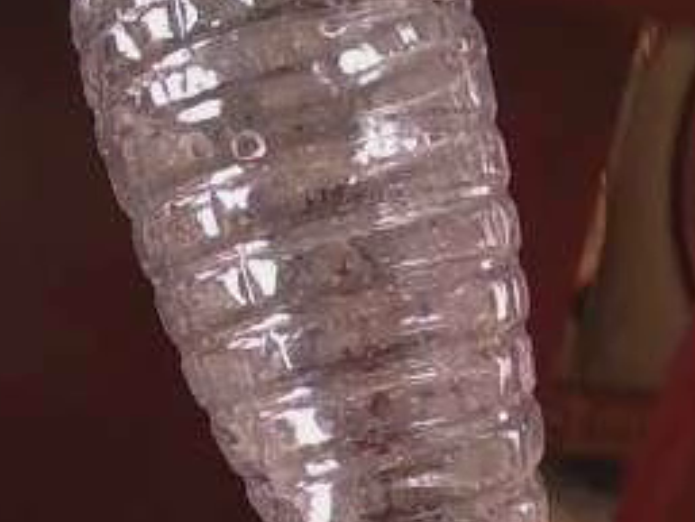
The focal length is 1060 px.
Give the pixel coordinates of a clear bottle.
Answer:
(309, 223)

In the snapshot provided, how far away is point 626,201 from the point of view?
1.126 metres

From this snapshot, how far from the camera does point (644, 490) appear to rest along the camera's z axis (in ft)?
1.462

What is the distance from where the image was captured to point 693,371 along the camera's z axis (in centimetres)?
41.9

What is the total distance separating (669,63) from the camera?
108.2 centimetres

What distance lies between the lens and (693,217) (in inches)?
46.07

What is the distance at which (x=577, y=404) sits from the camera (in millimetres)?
1232
